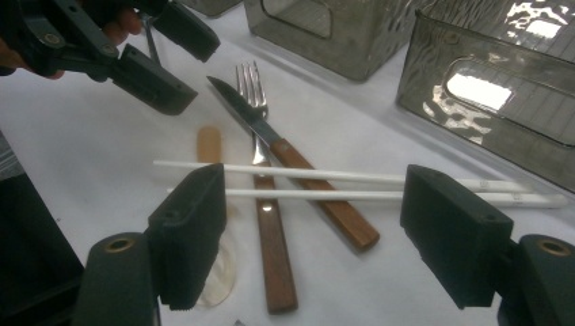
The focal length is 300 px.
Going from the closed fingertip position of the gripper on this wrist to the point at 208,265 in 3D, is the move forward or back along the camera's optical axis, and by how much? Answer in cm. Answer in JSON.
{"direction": "back", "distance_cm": 3.2}

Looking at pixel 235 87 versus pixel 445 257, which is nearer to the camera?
pixel 445 257

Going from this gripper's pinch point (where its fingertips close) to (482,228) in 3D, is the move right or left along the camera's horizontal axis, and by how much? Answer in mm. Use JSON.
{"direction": "right", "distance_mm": 35}

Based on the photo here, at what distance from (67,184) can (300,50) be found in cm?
22.9

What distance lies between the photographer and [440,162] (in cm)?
21.0

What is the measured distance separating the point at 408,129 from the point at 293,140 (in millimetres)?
90

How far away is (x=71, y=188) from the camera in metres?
0.220

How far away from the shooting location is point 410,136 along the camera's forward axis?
8.89 inches

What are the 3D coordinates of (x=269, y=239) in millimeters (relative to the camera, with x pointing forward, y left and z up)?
(175, 11, -45)

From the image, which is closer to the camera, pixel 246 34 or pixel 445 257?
pixel 445 257

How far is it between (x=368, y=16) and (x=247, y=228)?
0.569 ft

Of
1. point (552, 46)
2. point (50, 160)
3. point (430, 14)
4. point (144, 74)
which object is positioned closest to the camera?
point (144, 74)

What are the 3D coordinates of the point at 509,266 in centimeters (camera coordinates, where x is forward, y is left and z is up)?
(6.5, -5.0, -2.3)

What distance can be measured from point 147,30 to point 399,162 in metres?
0.304

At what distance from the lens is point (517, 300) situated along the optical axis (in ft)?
0.203

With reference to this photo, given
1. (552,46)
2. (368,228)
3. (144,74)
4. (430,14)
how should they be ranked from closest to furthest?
1. (144,74)
2. (368,228)
3. (430,14)
4. (552,46)

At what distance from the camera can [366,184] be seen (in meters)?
0.203

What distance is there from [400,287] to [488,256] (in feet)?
0.353

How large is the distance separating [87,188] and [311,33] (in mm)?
221

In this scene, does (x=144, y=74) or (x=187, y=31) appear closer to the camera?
(x=144, y=74)

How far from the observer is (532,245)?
0.063 metres

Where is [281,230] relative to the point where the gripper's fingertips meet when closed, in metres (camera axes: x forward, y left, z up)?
(0.066, 0.012, -0.034)

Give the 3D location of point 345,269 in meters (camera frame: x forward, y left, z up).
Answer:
(0.171, -0.034, -0.062)

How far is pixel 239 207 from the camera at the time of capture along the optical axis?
200 millimetres

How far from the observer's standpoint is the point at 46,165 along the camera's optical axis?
23.5 centimetres

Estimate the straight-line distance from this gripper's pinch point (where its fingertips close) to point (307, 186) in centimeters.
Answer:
8.3

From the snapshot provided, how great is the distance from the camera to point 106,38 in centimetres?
14.7
